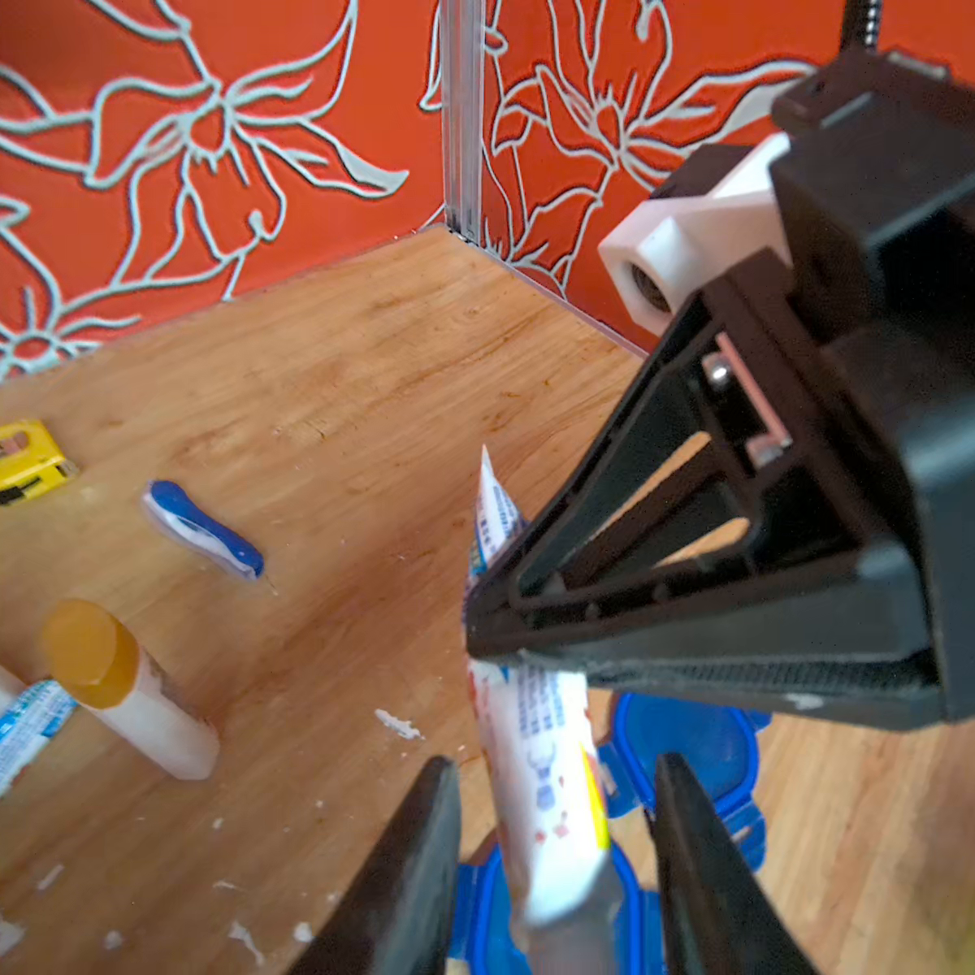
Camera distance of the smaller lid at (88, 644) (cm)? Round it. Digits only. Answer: 20
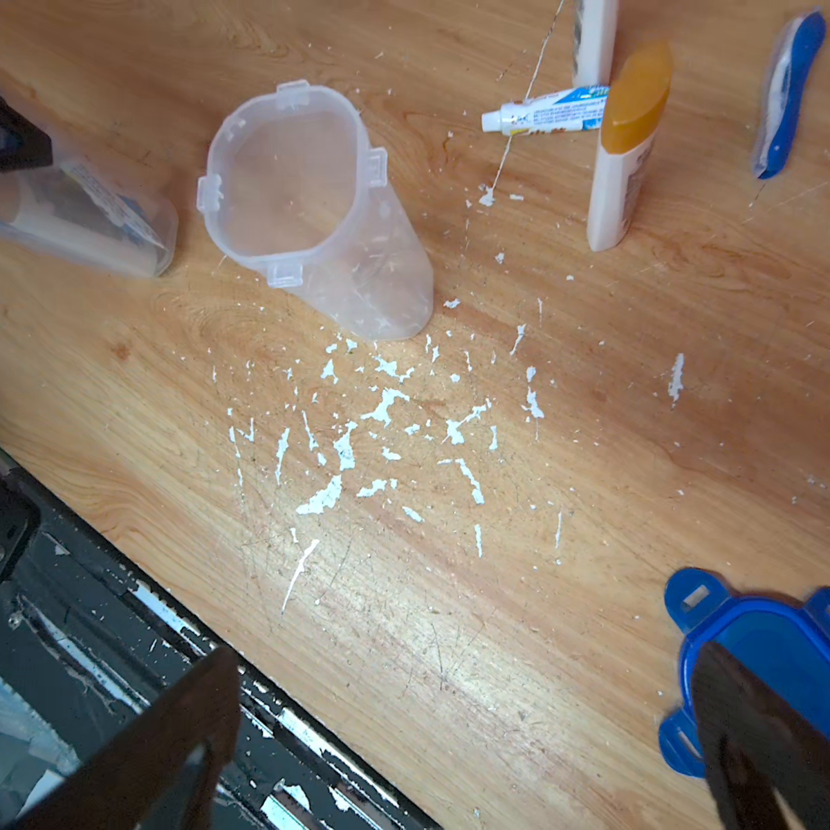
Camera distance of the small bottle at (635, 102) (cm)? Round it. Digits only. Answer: 20
